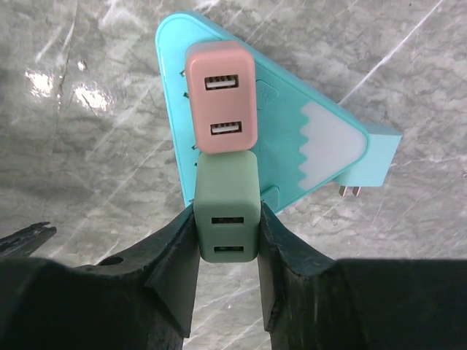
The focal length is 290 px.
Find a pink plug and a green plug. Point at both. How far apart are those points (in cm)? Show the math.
Pink plug: pixel (221, 95), depth ≈ 10.4 cm
Green plug: pixel (226, 193), depth ≈ 11.1 cm
Gap across the image ≈ 3.6 cm
Depth gap = 11.1 - 10.4 = 0.7 cm
Total distance = sqrt(gap across the image^2 + depth gap^2) = sqrt(3.6^2 + 0.7^2) = 3.7 cm
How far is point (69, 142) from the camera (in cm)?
18.3
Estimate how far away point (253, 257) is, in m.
0.125
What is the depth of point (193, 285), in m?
0.129
